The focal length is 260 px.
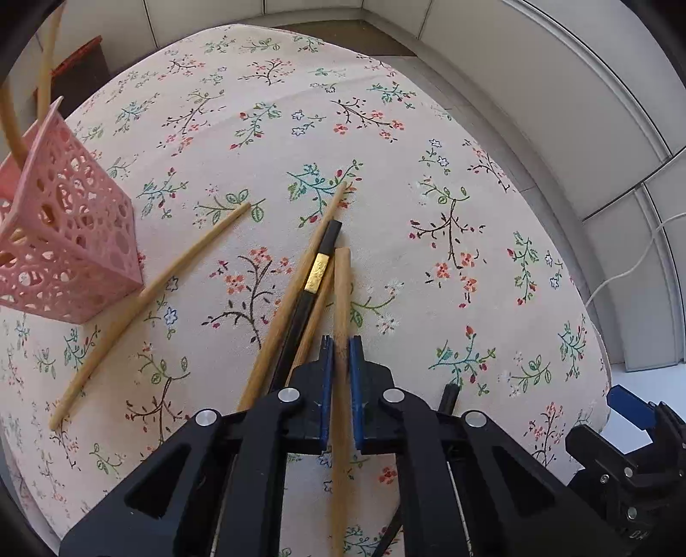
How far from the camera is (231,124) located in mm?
159

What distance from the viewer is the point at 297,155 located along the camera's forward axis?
0.511 ft

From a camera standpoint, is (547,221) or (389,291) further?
(547,221)

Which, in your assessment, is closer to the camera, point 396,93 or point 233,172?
point 233,172

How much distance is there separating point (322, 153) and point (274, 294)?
3.81 inches

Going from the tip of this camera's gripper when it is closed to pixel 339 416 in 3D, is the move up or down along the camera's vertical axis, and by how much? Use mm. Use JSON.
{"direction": "down", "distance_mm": 31}

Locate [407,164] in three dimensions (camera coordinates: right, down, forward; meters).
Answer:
(0.044, -0.079, 0.164)

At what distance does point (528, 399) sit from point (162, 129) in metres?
0.339

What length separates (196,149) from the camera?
150mm

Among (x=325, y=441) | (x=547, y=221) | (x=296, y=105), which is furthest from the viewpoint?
(x=547, y=221)

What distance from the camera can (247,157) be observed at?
15.2 cm

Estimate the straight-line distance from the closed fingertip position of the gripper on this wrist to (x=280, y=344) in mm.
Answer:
31

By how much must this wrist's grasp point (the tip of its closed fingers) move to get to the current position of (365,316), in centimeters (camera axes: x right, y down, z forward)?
(1.1, -1.6, 0.3)

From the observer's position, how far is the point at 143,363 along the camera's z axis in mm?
112

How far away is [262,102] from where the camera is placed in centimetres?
16.8

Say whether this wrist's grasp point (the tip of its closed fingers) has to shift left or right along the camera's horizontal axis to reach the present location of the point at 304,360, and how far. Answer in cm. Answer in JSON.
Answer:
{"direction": "left", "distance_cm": 1.8}

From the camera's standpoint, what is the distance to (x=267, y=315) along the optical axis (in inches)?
5.04

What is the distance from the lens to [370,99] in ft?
0.594

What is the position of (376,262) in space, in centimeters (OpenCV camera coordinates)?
(1.8, -1.0, 14.2)

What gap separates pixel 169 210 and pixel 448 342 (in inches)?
7.28

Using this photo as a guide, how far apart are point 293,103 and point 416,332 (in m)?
0.186

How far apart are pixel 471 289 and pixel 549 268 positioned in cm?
8.4

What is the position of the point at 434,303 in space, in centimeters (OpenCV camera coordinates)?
(5.0, 1.3, 14.0)

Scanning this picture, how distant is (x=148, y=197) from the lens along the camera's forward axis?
137 millimetres

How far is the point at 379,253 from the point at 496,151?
0.652 m

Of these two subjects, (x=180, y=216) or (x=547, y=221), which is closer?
(x=180, y=216)

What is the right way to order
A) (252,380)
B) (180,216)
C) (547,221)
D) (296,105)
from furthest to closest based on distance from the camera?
(547,221), (296,105), (180,216), (252,380)
